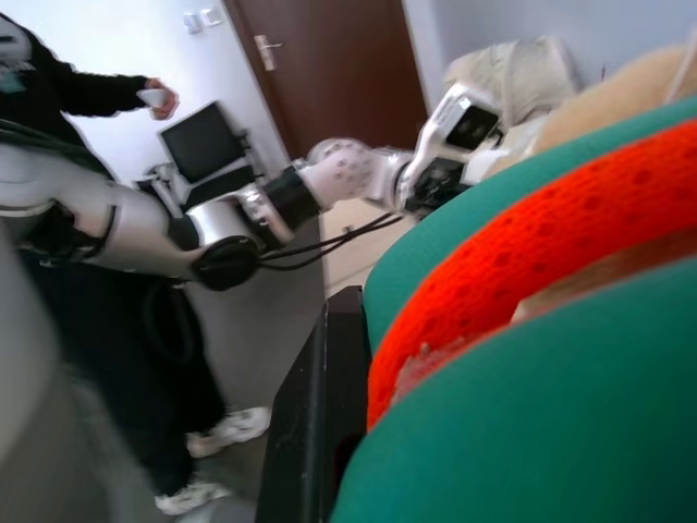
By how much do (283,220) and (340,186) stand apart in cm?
6.3

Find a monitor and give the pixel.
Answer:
(207,140)

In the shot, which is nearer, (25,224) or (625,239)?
(625,239)

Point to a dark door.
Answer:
(337, 64)

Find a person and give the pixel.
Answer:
(64, 97)

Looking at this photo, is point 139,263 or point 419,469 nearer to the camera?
point 419,469

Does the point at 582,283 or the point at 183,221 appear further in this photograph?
the point at 183,221

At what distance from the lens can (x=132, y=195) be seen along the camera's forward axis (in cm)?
35.0

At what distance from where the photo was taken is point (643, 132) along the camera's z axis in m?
0.071

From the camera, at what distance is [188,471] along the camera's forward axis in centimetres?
99.0

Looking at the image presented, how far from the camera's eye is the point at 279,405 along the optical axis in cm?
7.6

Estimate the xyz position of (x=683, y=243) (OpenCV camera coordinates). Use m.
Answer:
(0.049, -0.003, 0.061)

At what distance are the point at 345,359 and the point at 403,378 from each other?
0.012 m

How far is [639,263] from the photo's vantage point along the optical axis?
63 mm

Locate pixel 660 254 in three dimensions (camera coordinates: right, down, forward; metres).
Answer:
(0.047, -0.001, 0.062)

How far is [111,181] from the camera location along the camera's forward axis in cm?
34.9

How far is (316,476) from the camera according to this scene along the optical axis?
0.197 ft

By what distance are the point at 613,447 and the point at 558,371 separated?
1.0cm

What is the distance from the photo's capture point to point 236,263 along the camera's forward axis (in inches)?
15.24
